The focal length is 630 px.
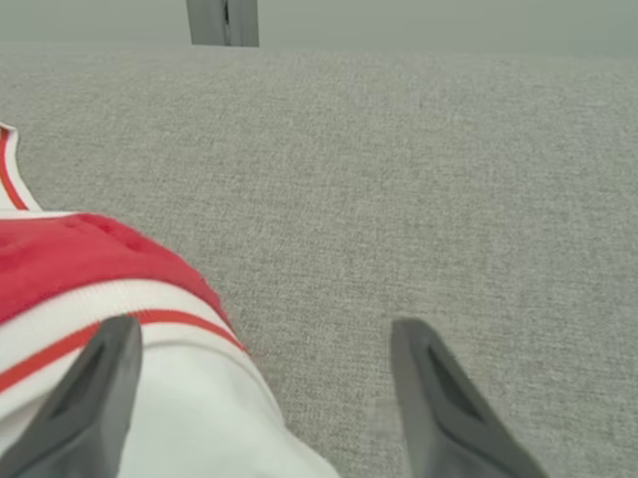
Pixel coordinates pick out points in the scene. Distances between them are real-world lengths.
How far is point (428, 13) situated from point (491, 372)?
0.535 metres

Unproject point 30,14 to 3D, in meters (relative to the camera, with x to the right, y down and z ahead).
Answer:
(-0.319, -0.249, 0.680)

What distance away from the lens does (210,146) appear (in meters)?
0.271

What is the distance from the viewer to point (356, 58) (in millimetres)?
370

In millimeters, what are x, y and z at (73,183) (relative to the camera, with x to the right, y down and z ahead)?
(-99, -23, 247)

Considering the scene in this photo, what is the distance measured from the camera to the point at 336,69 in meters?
0.350

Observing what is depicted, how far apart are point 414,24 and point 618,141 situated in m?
0.410

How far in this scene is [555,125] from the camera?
0.294 meters

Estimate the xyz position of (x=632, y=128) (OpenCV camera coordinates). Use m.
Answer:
(0.135, -0.047, 0.294)

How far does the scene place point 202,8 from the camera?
2.205 ft

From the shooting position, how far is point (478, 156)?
0.269 m

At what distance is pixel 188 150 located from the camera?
26.7 centimetres

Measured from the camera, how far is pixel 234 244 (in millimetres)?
219

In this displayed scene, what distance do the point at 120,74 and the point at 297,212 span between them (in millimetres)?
169

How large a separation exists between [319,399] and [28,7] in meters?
0.671

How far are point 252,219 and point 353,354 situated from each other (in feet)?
0.235

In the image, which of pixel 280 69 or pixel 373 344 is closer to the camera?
pixel 373 344

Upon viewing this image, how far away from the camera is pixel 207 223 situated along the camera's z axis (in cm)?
22.8
